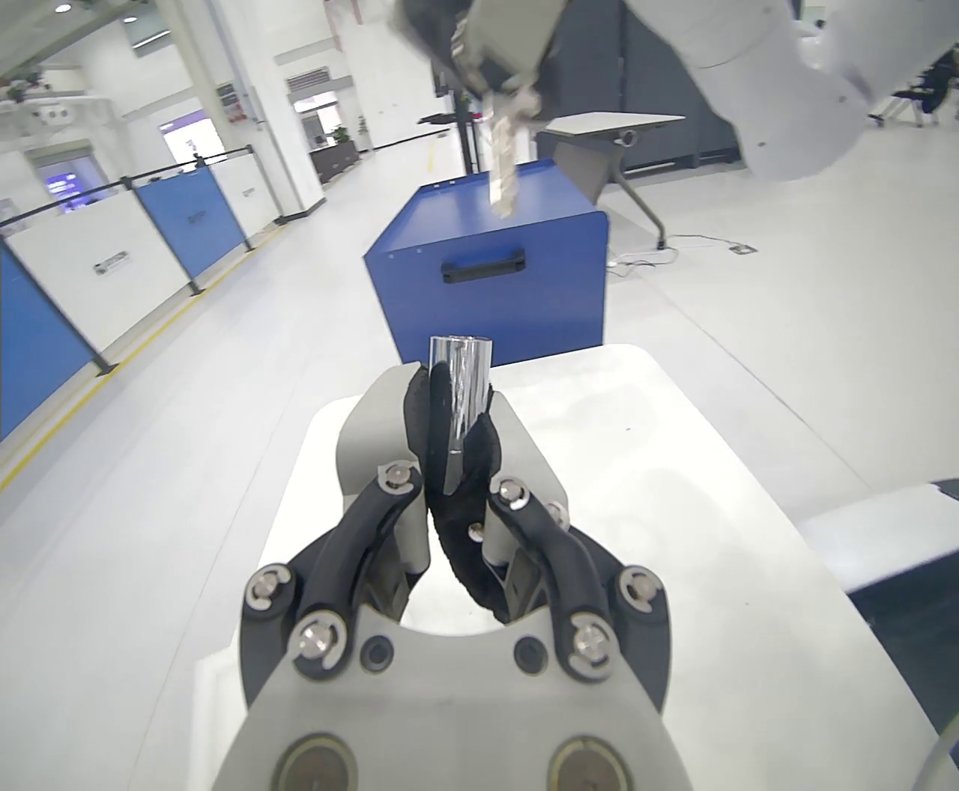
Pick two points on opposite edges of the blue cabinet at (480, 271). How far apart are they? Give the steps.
True size ~ 40.3 cm
Edges: (377, 293), (606, 245)
Size in pixels = sqrt((606 - 377)**2 + (293 - 245)**2) = 234 px
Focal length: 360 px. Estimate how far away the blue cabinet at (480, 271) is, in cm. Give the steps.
Depth = focal length * true size / size in pixels = 360 * 40.3 / 234 = 62.0 cm
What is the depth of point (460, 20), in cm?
9.4
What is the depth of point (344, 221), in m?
4.595
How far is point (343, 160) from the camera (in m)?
6.137
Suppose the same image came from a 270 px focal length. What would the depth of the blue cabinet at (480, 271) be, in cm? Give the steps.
Depth = focal length * true size / size in pixels = 270 * 40.3 / 234 = 46.5 cm
